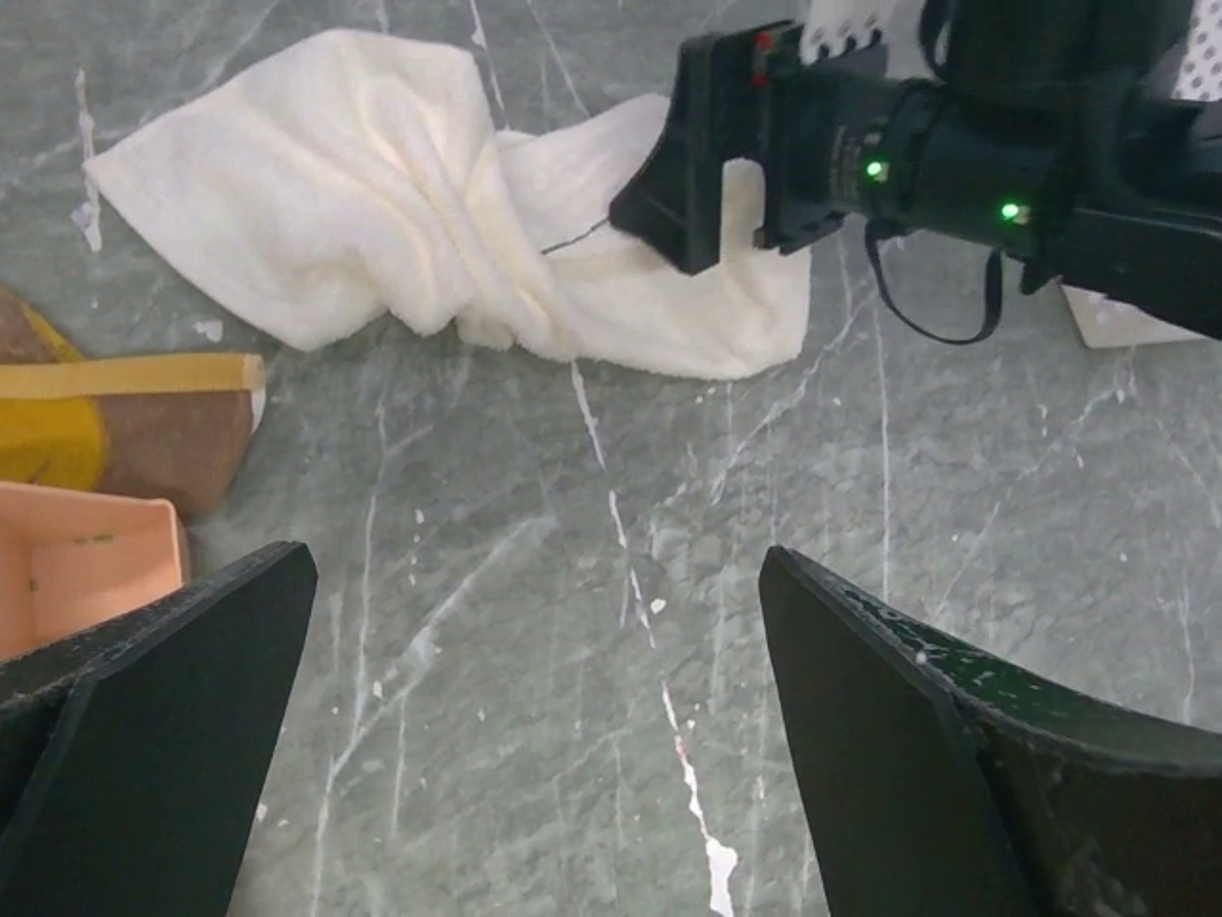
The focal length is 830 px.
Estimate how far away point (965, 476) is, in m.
0.510
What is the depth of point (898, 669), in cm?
8.9
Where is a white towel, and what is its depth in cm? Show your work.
Location: (329, 191)
Opposite edges: (441, 328), (461, 50)
Size in pixels = √((461 - 441)² + (328 - 50)²) = 279 px
Physical size ≈ 13.3 cm
Depth = focal length × physical size / size in pixels = 830 × 13.3 / 279 = 39.6 cm
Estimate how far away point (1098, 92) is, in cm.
26.4
